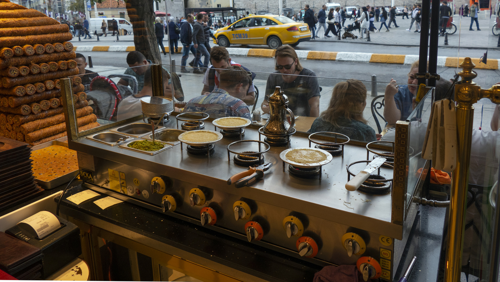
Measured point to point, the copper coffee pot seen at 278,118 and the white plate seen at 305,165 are 1.0 feet apart.
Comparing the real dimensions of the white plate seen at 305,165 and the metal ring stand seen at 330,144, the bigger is the white plate.
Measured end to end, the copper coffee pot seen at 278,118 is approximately 0.6 feet.
